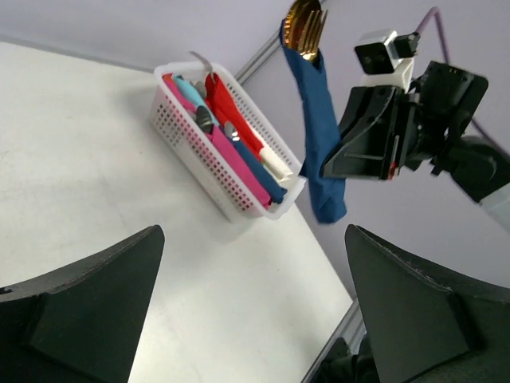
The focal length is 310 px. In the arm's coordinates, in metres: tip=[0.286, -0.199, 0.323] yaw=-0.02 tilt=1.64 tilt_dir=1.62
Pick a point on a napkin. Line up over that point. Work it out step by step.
Napkin: at (321, 129)
Where the gripper would land: (51, 374)
Offset right in the image ~ 0.075 m
Offset up in the image ~ 0.158 m
Image right, in the arm's axes = (cos(yaw), sin(yaw)) = (cos(-0.02), sin(-0.02)) = (1.000, -0.020)
Image up, in the arm's axes = (-sin(yaw), cos(yaw)) = (0.020, 1.000)
Move = offset right * image right + offset up * image up = 0.075 * (1.000, -0.020) + 0.158 * (0.020, 1.000) = (0.078, 0.157) m
New position = tip + move = (0.286, -0.199) + (0.078, 0.157) = (0.364, -0.042) m
Length of the move = sqrt(0.078**2 + 0.157**2) = 0.175 m
Lined up already (within 0.02 m)? 0.175 >= 0.02, so no
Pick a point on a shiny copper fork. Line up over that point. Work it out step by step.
Shiny copper fork: at (312, 31)
Where the gripper would land: (51, 374)
Offset right in the image ~ 0.014 m
Offset up in the image ~ 0.188 m
Image right, in the arm's axes = (cos(yaw), sin(yaw)) = (cos(-0.02), sin(-0.02)) = (1.000, -0.020)
Image up, in the arm's axes = (-sin(yaw), cos(yaw)) = (0.020, 1.000)
Move = offset right * image right + offset up * image up = 0.014 * (1.000, -0.020) + 0.188 * (0.020, 1.000) = (0.018, 0.188) m
New position = tip + move = (0.286, -0.199) + (0.018, 0.188) = (0.304, -0.011) m
Length of the move = sqrt(0.018**2 + 0.188**2) = 0.189 m
Lined up already (within 0.02 m)? 0.189 >= 0.02, so no
